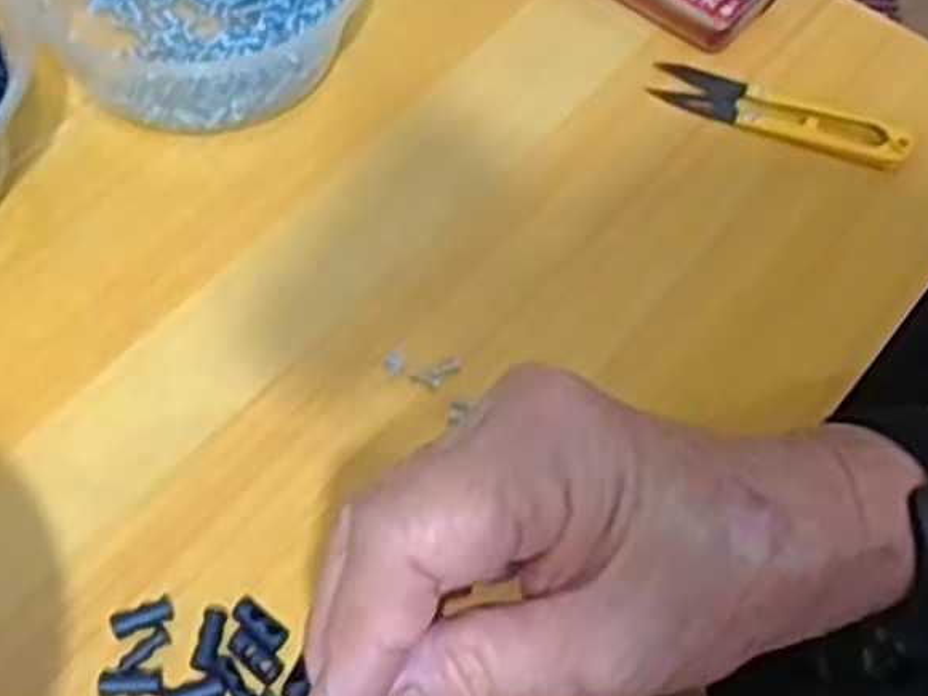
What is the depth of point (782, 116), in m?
0.494
